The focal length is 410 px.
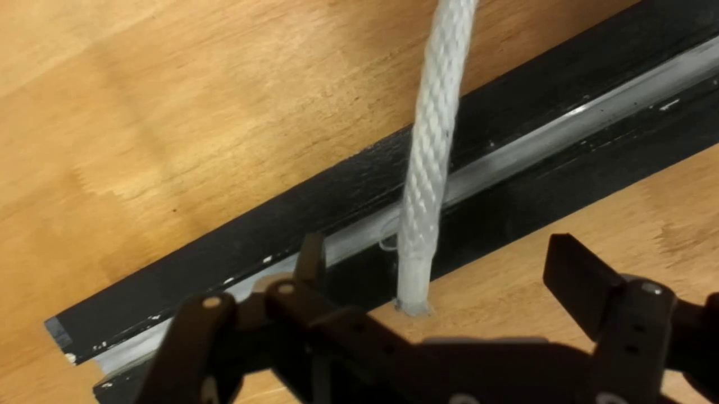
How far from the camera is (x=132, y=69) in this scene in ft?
0.784

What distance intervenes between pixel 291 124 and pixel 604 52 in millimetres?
157

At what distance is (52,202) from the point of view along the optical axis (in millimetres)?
254

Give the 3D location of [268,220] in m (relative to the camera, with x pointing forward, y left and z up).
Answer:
(0.188, 0.042, -0.007)

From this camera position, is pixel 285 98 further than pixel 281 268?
Yes

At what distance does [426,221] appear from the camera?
0.553 feet

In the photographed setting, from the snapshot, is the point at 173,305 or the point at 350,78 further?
the point at 350,78

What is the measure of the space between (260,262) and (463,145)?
0.346ft

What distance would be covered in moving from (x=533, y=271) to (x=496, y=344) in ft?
0.533

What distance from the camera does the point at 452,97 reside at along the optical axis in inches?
6.39

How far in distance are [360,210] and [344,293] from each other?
0.040 metres

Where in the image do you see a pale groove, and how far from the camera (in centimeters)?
(523, 157), 17.9 centimeters

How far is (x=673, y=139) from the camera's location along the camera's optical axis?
0.172 m

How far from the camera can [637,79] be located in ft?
0.558

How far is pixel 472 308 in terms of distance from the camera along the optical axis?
247 mm

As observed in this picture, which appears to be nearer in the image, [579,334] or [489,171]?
[489,171]

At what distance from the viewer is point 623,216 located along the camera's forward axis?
0.766 ft

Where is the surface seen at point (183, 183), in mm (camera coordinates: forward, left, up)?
(247, 106, 13)
